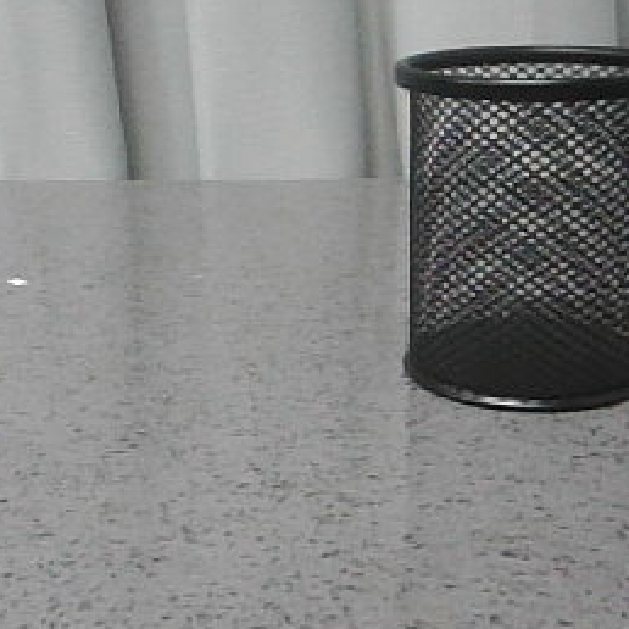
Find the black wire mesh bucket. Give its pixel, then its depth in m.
(537, 203), 0.334 m
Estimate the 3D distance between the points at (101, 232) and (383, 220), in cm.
17.7
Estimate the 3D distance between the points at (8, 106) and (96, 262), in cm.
9.6
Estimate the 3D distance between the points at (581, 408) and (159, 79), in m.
0.442
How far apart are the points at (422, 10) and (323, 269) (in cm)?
15.2
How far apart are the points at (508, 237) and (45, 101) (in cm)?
40.4
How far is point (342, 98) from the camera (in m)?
0.669
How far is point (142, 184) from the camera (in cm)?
71.9
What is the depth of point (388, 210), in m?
0.747
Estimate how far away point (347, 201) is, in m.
0.688
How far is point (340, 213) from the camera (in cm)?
69.2
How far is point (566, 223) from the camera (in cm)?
33.4
